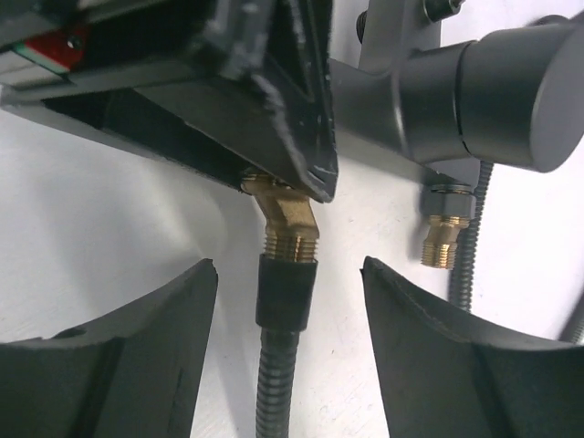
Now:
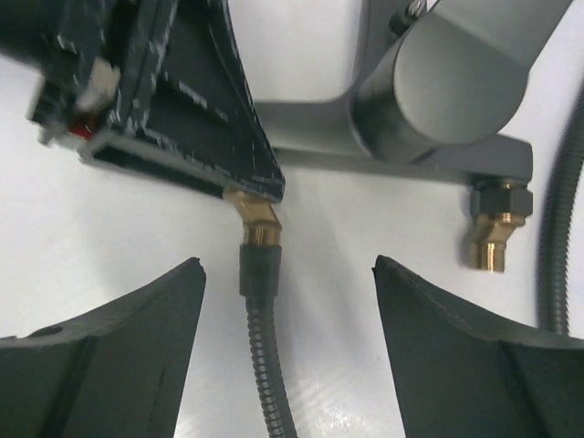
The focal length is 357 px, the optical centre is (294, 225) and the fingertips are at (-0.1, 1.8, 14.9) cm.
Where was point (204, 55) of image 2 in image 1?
out of view
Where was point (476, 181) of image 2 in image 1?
[435, 183]
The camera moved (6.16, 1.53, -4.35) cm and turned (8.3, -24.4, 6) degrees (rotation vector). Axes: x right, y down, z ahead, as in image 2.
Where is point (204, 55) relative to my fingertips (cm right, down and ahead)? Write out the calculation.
In image 1: out of view, so can't triangulate
Estimated depth ≈ 13.8 cm
Right of the camera = (x - centre x) · depth / focal length = (204 - 294) · 13.8 / 357 = -3.5 cm
Down from the camera = (y - centre y) · depth / focal length = (55 - 225) · 13.8 / 357 = -6.6 cm
From the fingertips = (right, down, depth) - fingertips = (-3.5, -6.6, 13.8) - (-0.1, 1.8, 14.9) = (-3.4, -8.4, -1.1) cm
Between the fingers? no
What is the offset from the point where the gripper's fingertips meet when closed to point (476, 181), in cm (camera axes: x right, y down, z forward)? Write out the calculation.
In image 1: (435, 183)
Lens distortion: small
Without the rotation = (435, 183) rotated by (-8.3, 24.4, -6) degrees = (654, 202)
Shift in x = 654 - 476 = 178 px
Pixels from centre = 654 - 294 = 360 px
Depth = (focal length · move right - pixels from centre · move ahead) / shift = (357 · 6.16 - 360 · (-4.35)) / 178 = (2199.12 - (-1566)) / 178 = 3765.12 / 178 = 21.2 cm
Right of the camera = (x - centre x) · depth / focal length = (476 - 294) · 21.2 / 357 = 10.8 cm
Down from the camera = (y - centre y) · depth / focal length = (181 - 225) · 21.2 / 357 = -2.6 cm
From the fingertips = (right, down, depth) - fingertips = (10.8, -2.6, 21.2) - (-0.1, 1.8, 14.9) = (10.9, -4.4, 6.3) cm
Between the fingers? no
